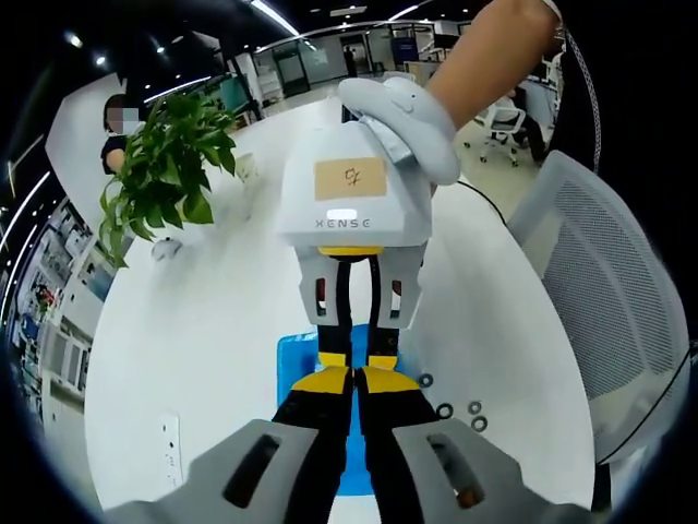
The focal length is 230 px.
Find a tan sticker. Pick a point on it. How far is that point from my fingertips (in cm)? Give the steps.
Where the fingertips would meet: pixel (360, 370), depth ≈ 11.6 cm
Tan sticker: pixel (347, 177), depth ≈ 7.7 cm
Forward = object depth - fingertip depth = 7.7 - 11.6 = -3.9 cm
Right of the fingertips ≈ -0.6 cm
Down from the fingertips ≈ -8.8 cm
Distance = √(forward² + right² + down²) = √((-3.9)² + (-0.6)² + (-8.8)²) = 9.6 cm
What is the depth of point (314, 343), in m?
0.234
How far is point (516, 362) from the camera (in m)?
0.200
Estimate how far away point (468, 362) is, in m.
0.218
